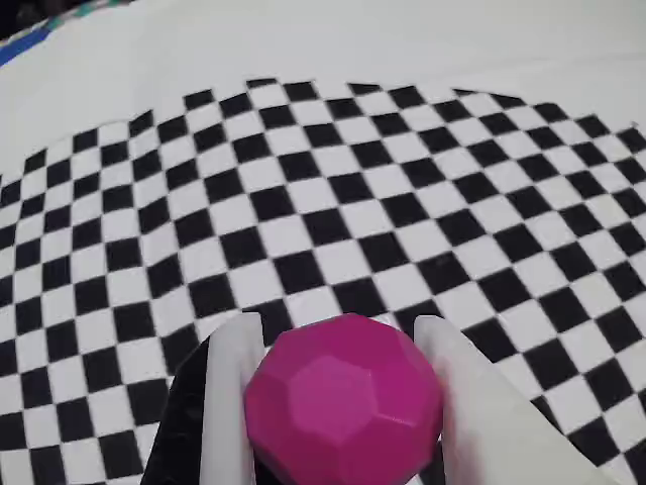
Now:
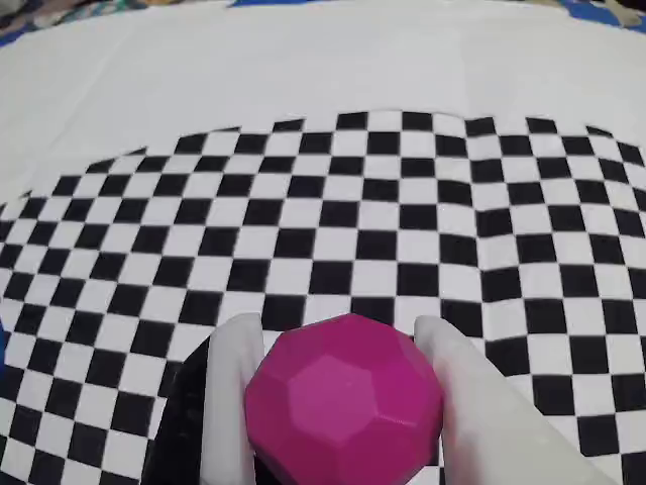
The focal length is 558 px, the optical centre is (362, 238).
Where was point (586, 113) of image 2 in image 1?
[254, 68]
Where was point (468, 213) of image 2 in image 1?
[130, 214]
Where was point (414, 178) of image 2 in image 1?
[83, 198]
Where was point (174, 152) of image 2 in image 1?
out of view
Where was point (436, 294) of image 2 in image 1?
[105, 304]
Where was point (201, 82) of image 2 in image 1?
out of view
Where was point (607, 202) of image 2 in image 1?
[271, 152]
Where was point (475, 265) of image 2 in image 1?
[138, 263]
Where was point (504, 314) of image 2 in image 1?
[168, 304]
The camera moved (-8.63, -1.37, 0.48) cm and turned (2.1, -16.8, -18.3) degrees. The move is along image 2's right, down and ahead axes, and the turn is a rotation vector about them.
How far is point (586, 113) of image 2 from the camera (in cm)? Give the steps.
Same point in image 1: (254, 68)
Lens distortion: too large to triangulate
Depth ≈ 34.0 cm
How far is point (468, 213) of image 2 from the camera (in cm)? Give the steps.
Same point in image 1: (130, 214)
Lens distortion: too large to triangulate
Depth ≈ 28.2 cm
